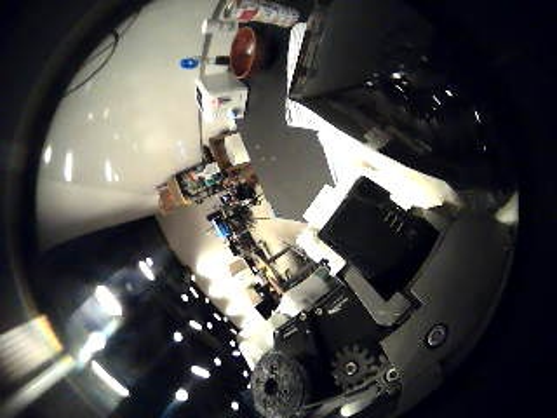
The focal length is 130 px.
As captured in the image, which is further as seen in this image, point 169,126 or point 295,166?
point 169,126

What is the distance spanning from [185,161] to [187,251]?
194.70 inches

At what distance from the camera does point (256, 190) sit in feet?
10.151

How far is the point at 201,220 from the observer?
5161 mm

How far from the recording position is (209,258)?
202.70 inches

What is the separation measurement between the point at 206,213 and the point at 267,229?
330.6 centimetres

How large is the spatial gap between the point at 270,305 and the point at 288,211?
6.830ft

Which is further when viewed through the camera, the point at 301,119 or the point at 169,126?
the point at 169,126

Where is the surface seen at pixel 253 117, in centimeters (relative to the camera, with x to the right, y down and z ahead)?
(-10.4, -39.1, 50.4)

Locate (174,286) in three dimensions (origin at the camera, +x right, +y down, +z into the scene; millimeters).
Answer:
(-3706, 2930, 3463)

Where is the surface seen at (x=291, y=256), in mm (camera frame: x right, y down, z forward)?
(360, 1248, 3078)

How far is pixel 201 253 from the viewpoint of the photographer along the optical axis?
5.030 metres

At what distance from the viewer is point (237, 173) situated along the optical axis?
1.399 m

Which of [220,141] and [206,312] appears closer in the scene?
[220,141]

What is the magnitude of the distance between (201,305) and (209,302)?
0.842m

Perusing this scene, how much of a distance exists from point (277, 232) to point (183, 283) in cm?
463.2

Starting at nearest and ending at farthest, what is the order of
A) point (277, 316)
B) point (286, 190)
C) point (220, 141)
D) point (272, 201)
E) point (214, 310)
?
point (277, 316) → point (286, 190) → point (272, 201) → point (220, 141) → point (214, 310)

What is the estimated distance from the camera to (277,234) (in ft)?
10.237

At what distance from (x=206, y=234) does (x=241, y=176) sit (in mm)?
4887

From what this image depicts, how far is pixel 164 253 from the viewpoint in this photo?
399.9 cm

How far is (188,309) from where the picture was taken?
331.5 cm

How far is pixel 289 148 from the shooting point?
1.379 feet

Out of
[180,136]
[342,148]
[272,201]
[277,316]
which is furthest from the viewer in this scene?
[180,136]
